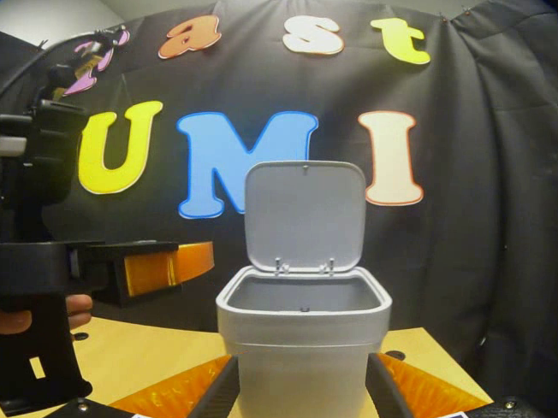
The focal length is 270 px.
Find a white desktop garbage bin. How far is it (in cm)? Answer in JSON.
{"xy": [305, 304], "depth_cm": 47.2}
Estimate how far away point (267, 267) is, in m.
0.460
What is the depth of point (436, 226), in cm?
70.3
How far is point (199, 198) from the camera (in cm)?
63.1
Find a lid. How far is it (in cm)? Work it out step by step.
Location: (305, 193)
Edge pixels: (245, 216), (365, 216)
Size in pixels = 365 - 245 = 120 px
True size ≈ 19.7 cm
Depth = focal length * true size / size in pixels = 270 * 19.7 / 120 = 44.3 cm
